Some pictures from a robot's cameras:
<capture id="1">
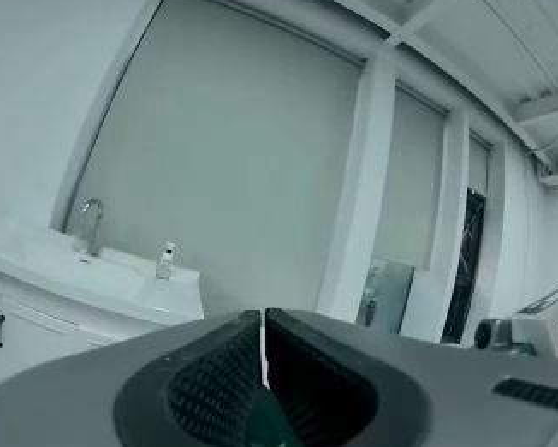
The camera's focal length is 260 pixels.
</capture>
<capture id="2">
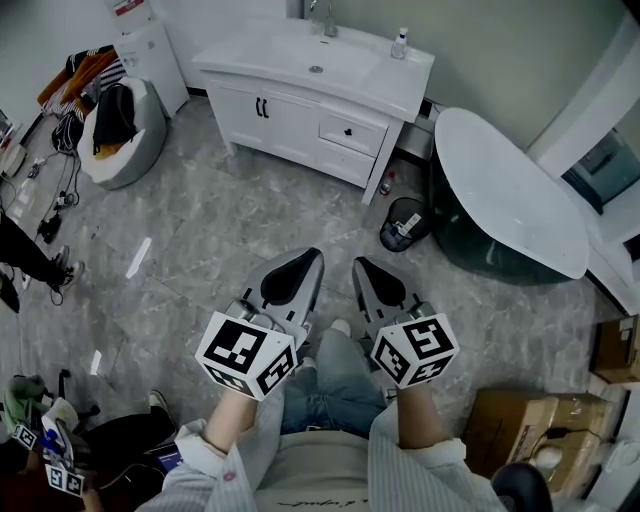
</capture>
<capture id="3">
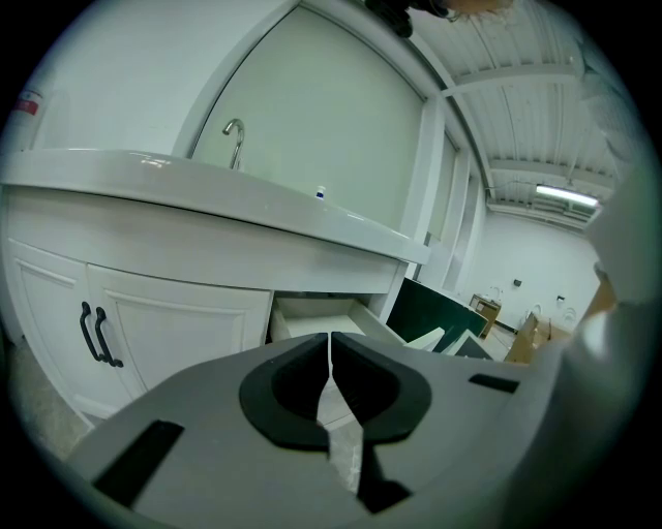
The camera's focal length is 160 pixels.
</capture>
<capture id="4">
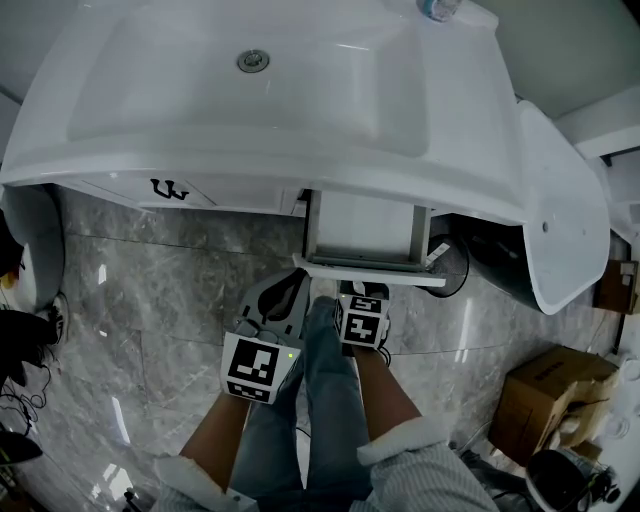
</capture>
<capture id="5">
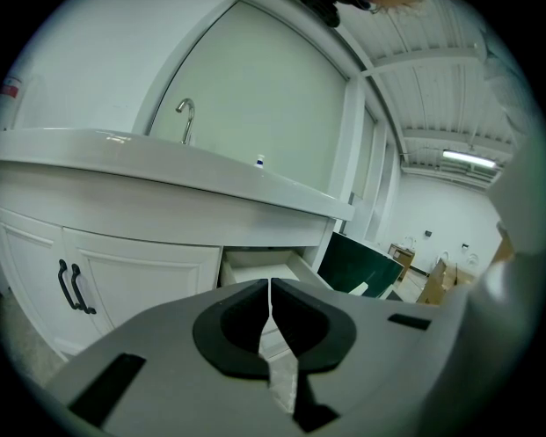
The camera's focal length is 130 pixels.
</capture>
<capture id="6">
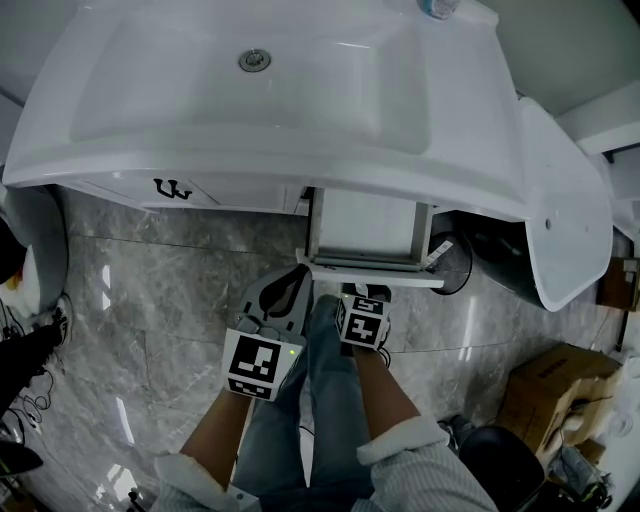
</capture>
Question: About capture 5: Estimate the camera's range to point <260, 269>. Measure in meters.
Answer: 0.38 m.

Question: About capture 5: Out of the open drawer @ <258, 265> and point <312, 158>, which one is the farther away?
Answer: Point <312, 158>.

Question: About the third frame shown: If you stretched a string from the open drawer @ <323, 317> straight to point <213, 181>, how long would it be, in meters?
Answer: 0.37 m.

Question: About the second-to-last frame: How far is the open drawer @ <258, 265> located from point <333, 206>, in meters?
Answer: 0.27 m.

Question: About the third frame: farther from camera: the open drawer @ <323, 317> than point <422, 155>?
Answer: No.

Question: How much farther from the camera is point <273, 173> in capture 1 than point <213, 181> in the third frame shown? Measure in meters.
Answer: 1.41 m.

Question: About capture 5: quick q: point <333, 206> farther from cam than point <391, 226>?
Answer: No.

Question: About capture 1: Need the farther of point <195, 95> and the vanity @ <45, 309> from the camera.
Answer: Point <195, 95>.

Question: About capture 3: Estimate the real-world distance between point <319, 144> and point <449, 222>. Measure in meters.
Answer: 1.98 m.

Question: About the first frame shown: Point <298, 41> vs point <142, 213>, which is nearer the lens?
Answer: Point <142, 213>.

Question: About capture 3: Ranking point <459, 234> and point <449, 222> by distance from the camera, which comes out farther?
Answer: Point <459, 234>.

